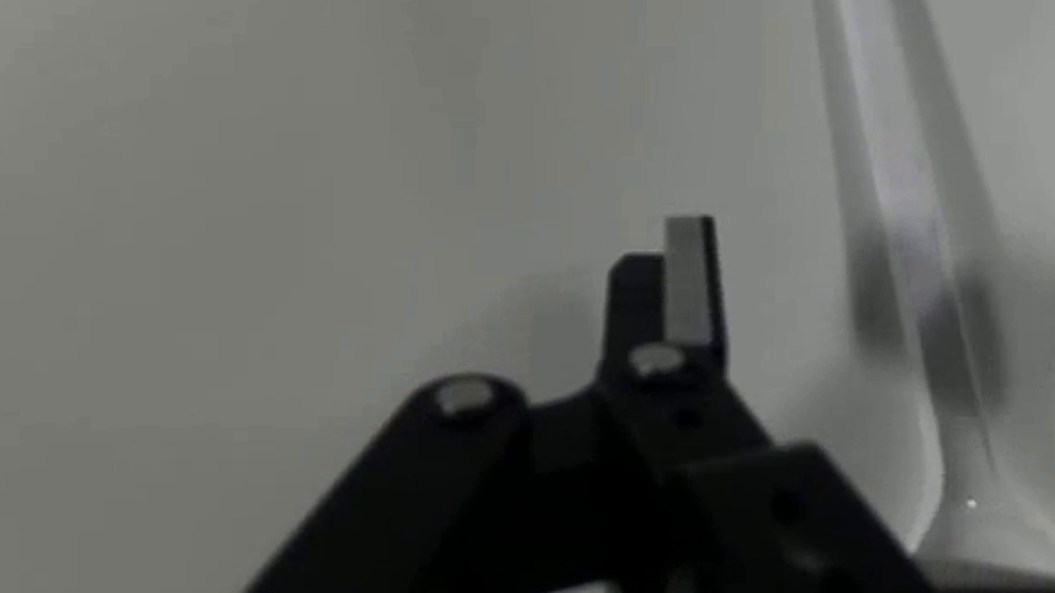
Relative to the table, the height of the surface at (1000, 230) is 0.0 inches.
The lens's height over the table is 7.3 inches.
